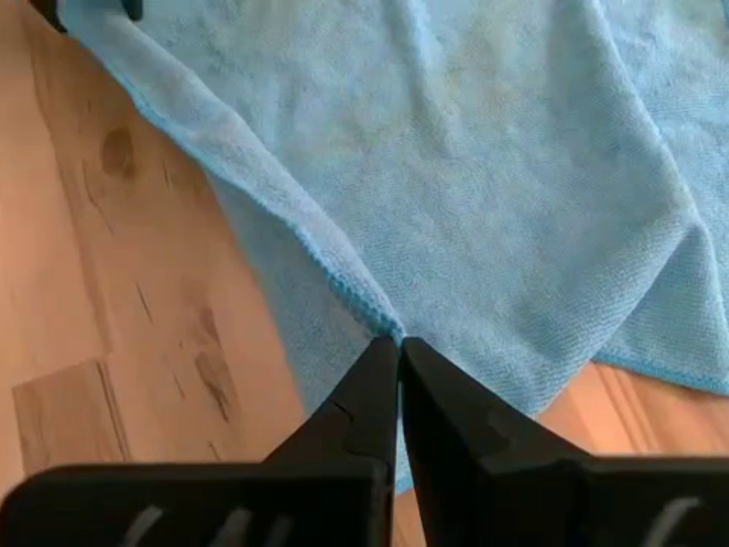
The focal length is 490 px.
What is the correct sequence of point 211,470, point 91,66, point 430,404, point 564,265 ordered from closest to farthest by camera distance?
point 211,470
point 430,404
point 564,265
point 91,66

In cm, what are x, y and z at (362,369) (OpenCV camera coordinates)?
(0.0, 1.7, 8.7)

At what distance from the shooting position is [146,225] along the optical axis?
0.760 feet

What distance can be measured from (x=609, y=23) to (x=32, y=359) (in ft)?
1.159

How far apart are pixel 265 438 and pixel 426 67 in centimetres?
20.8

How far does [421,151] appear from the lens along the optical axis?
0.255m

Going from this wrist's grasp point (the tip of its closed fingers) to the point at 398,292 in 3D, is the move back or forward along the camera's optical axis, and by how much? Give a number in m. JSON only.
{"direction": "forward", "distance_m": 0.119}

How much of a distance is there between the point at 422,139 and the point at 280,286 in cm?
10.8

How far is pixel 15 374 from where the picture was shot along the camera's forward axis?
0.204m

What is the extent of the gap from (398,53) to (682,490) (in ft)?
0.914

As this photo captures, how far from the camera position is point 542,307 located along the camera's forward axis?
22.9 cm

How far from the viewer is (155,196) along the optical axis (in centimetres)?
23.7

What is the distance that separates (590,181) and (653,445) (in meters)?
0.129

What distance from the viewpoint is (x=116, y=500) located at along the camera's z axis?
35 millimetres

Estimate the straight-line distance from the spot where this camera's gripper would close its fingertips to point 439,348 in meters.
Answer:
0.114

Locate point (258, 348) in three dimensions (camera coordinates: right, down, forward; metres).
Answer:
(-0.046, 0.033, 0.214)

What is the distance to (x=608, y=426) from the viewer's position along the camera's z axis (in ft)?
0.691

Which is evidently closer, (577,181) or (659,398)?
(659,398)

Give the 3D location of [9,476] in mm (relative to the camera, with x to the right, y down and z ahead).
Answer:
(-140, 80, 190)

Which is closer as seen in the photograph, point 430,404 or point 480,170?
point 430,404

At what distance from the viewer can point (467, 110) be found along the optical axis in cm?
26.7

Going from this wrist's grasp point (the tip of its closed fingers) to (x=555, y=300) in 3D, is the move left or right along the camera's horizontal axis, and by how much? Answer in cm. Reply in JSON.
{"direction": "right", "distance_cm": 8.0}

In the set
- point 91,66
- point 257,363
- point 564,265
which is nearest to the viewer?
point 257,363

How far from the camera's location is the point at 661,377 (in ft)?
0.714

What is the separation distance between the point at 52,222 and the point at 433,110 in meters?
0.198

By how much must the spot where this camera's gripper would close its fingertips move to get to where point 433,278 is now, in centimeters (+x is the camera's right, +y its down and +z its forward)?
(2.4, -1.6, 12.2)

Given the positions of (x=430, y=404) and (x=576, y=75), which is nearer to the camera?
(x=430, y=404)
